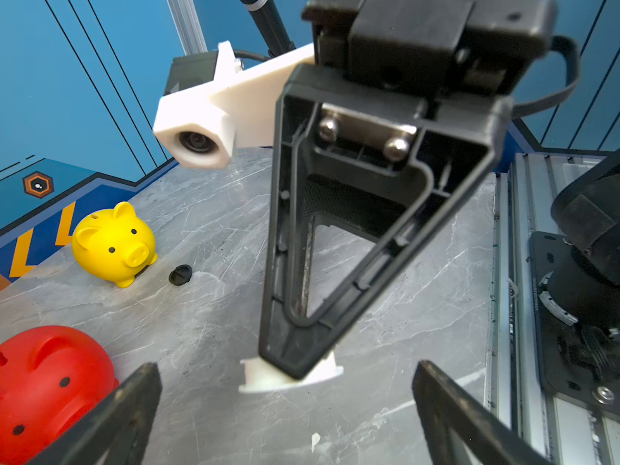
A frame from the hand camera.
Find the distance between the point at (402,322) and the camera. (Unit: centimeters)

Its depth is about 31.1 cm.

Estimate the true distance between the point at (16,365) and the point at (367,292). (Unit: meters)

Roughly 0.309 m.

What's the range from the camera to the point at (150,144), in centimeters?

The camera is 62.5 cm from the point at (150,144).

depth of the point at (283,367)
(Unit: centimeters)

7.3 cm from the camera.

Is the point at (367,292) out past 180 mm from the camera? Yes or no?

no

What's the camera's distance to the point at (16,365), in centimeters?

20.2 cm from the camera.

